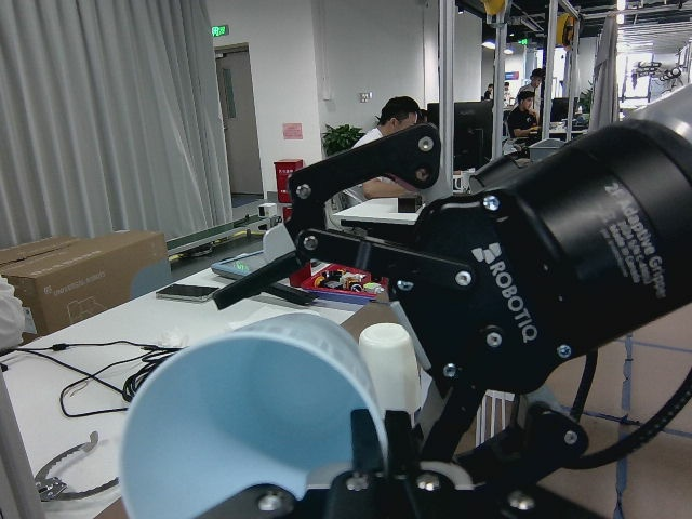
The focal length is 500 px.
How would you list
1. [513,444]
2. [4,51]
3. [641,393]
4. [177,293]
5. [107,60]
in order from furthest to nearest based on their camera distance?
[107,60] → [4,51] → [177,293] → [641,393] → [513,444]

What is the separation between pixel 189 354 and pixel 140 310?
1.201 meters

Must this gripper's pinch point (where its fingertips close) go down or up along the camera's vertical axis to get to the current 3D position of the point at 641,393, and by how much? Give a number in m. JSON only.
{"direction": "down", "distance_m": 0.122}

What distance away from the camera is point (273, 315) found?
1191 mm

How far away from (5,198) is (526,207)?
3684mm

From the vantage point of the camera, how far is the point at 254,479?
187 mm

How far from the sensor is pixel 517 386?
18.6cm

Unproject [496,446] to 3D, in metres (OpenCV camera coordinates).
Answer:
(0.060, 0.074, 0.202)

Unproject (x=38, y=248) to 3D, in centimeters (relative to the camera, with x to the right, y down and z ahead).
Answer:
(-185.7, -8.1, 299.6)

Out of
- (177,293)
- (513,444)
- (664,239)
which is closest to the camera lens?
(664,239)

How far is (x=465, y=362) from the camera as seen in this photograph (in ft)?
0.612

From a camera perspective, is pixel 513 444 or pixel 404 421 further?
pixel 513 444

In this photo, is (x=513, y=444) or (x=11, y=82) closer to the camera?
(x=513, y=444)

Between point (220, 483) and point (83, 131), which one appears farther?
point (83, 131)

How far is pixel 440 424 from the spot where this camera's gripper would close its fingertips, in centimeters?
3.7

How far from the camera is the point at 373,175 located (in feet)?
0.605

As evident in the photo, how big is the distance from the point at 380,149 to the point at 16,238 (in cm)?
368.9

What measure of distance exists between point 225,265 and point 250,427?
1.320 m

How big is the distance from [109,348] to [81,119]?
2996 millimetres

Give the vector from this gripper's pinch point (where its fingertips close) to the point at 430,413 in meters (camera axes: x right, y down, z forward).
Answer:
(0.020, 0.002, 0.037)

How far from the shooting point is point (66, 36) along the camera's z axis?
3358mm

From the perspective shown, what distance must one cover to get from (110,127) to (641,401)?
3860mm

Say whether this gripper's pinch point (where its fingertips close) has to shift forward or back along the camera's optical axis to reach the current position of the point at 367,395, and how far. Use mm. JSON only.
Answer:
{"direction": "back", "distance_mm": 25}

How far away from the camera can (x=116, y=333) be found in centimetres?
114.0

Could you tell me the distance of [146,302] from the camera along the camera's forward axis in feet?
4.330

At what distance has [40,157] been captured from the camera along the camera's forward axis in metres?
3.268

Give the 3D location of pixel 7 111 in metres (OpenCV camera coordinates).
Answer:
(-2.109, -0.925, 3.081)
